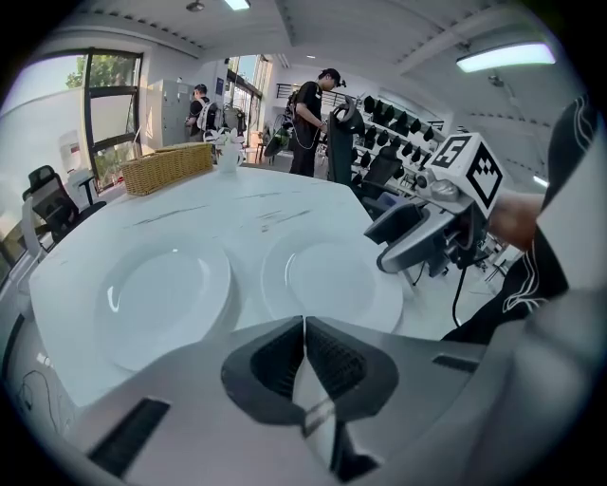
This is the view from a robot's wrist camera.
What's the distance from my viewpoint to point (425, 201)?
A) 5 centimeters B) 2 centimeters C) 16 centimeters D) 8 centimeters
C)
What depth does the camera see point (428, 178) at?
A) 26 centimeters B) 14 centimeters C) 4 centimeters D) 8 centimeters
B)
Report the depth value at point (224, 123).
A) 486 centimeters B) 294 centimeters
B)
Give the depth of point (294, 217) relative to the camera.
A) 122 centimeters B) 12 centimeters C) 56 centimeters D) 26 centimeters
D)
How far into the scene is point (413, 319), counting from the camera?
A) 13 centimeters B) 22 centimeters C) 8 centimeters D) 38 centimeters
A)
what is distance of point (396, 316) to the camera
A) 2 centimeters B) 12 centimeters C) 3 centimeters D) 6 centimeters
B)
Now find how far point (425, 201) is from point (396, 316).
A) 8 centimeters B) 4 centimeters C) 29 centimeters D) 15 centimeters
D)
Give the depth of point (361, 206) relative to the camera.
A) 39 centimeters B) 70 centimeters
A)
